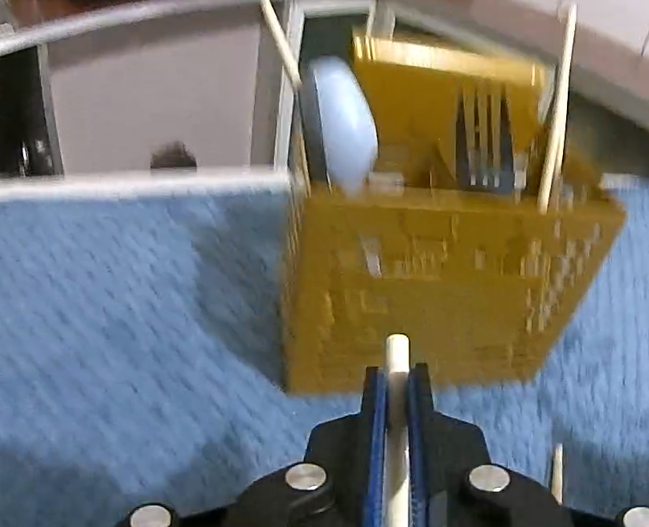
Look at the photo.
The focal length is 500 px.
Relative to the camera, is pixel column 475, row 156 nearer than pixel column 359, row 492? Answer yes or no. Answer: no
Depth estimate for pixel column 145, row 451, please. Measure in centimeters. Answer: Approximately 22.3 centimeters.
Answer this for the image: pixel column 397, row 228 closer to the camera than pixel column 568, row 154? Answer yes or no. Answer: yes
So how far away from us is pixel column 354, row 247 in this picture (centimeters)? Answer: Pixel column 354, row 247 sits about 19.7 centimeters away.
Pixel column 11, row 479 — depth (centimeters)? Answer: Somewhere near 19.5 centimeters.
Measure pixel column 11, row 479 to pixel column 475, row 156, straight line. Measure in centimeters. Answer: The distance is about 26.6 centimeters.
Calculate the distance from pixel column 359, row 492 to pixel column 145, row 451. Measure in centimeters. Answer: Around 18.1 centimeters, point to point.
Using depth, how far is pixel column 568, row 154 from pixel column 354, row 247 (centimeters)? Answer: My estimate is 14.0 centimeters.
